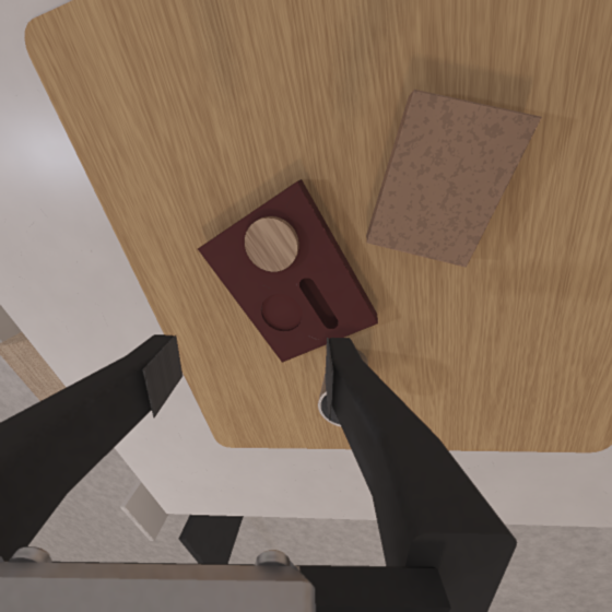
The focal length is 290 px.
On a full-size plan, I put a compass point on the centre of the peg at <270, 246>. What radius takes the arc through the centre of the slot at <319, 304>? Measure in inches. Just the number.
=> 2.3
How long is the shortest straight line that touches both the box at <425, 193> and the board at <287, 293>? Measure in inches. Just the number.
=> 0.8
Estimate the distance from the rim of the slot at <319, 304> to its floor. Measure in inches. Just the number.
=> 0.4
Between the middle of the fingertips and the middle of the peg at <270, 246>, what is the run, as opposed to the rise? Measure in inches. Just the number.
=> 1.0
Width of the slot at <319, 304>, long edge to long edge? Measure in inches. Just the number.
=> 0.5
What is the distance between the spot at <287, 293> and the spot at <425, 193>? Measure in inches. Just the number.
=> 4.6
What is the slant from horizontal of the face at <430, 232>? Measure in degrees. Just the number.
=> 0
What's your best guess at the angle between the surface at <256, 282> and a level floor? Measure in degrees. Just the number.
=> 0
